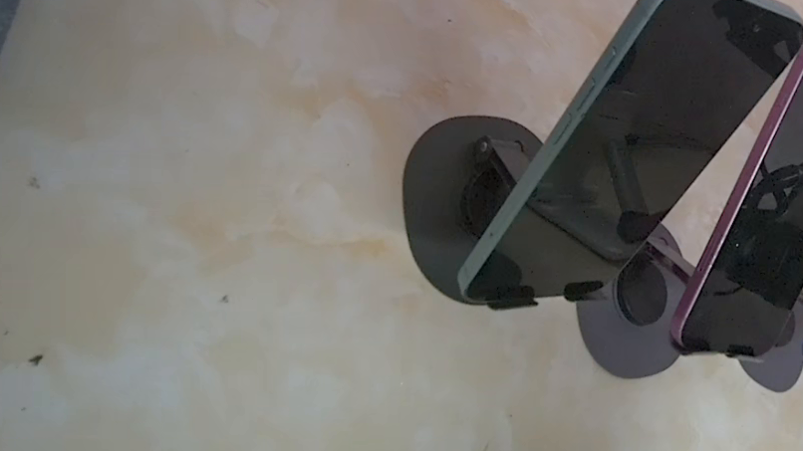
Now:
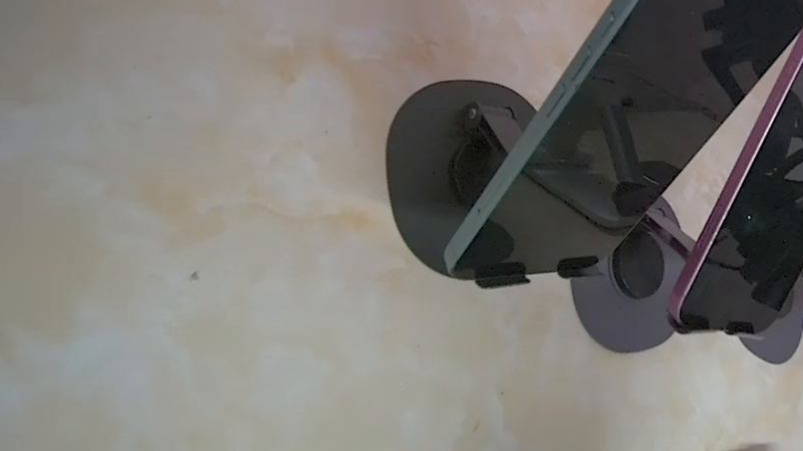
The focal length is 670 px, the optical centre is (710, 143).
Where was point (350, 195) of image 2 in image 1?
[368, 224]
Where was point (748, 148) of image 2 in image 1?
[743, 179]
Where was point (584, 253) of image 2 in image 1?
[589, 278]
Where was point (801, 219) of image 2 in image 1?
[796, 247]
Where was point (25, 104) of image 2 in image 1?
[77, 138]
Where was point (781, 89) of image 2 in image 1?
[773, 120]
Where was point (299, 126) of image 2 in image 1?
[323, 159]
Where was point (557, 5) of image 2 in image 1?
[563, 45]
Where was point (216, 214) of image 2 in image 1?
[246, 241]
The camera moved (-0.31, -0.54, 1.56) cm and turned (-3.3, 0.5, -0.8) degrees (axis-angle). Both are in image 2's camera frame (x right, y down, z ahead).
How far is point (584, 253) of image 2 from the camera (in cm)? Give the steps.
Match in image 1: (589, 278)
Lens distortion: small, but non-square pixels can throw off triangulation
Depth by eye: about 26.5 cm
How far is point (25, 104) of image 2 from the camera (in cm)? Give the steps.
Match in image 1: (77, 138)
Lens distortion: small
With the camera's turn undone = (77, 138) rotated by (3.3, -0.5, 0.8) degrees = (65, 90)
Shift in x = 65 - 25 = 40 px
Pixels from centre = 65 - 710 = -645 px
Depth = (focal length * move right - pixels from centre * move ahead) / shift = (670 * (-0.31) - (-645) * 1.56) / 40 = (-207.7 - (-1006.2)) / 40 = 798.5 / 40 = 20.0 cm
